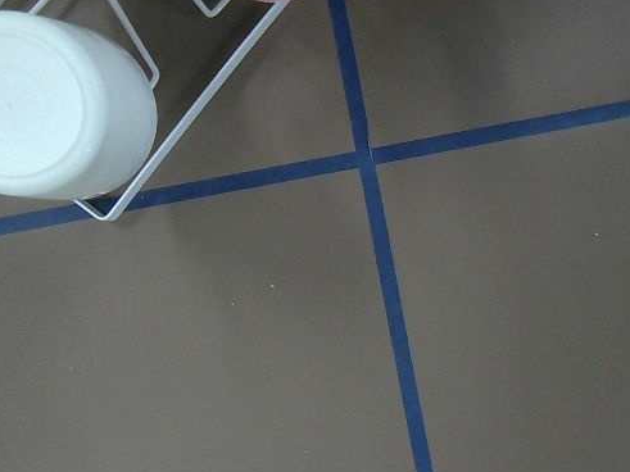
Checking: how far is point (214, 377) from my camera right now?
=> The depth is 34.7 centimetres.
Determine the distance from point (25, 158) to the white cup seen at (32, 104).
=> 1.7 centimetres or so.
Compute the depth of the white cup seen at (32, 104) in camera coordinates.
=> I'd say 19.0 centimetres.
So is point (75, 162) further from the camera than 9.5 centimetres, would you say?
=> Yes.
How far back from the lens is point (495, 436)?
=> I'd estimate 34.7 centimetres.
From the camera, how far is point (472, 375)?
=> About 34.7 centimetres from the camera.
